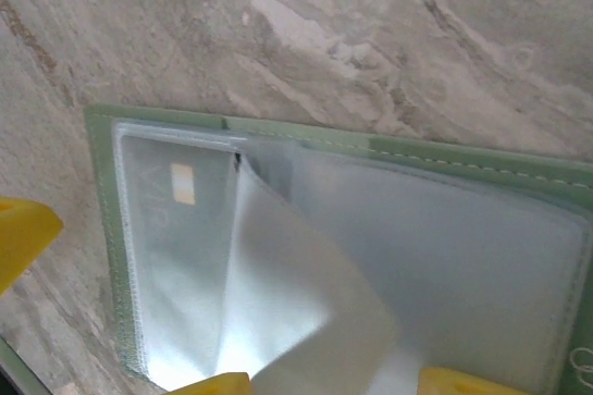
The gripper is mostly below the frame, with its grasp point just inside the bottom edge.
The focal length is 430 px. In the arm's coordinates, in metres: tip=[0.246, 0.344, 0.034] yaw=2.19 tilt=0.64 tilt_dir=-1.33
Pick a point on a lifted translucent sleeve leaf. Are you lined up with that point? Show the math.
Lifted translucent sleeve leaf: pixel (296, 316)
Going straight down, the gripper lands at: (356, 370)
Gap right in the image ≈ -0.015 m
Gap up in the image ≈ 0.011 m
Image right, in the arm's axes = (cos(yaw), sin(yaw)) = (cos(2.19), sin(2.19)) = (-0.580, 0.814)
Image up, in the arm's axes = (-sin(yaw), cos(yaw)) = (-0.814, -0.580)
Move = gap right × image right + gap up × image up = -0.015 × (-0.580, 0.814) + 0.011 × (-0.814, -0.580) = (0.000, -0.019) m
Target = tip + move = (0.246, 0.344) + (0.000, -0.019) = (0.246, 0.325) m
Distance to move = √(0.000² + (-0.019)²) = 0.019 m
Lined up (within 0.02 m)? 0.019 < 0.02, so yes
